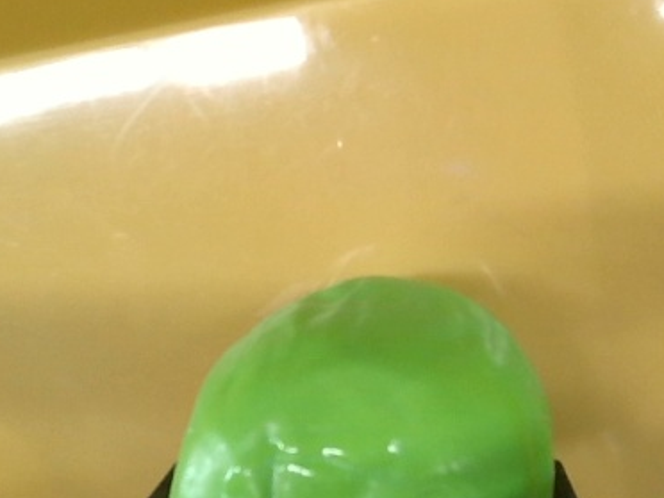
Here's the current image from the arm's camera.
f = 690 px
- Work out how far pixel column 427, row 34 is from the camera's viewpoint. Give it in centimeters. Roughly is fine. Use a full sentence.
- Measured from the camera, pixel column 427, row 34 is 16 centimeters away.
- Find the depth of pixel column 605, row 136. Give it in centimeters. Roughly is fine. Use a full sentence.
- Pixel column 605, row 136 sits 16 centimeters from the camera.
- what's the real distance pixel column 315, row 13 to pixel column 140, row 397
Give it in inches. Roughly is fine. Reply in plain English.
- Straight-line distance, pixel column 315, row 13 to pixel column 140, row 397: 4 inches.
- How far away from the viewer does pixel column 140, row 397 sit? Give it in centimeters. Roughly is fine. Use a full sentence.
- From where the picture was taken, pixel column 140, row 397 is about 19 centimeters away.
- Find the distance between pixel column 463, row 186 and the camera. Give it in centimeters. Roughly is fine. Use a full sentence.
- The depth of pixel column 463, row 186 is 17 centimeters.
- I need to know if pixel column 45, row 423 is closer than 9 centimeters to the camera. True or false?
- False
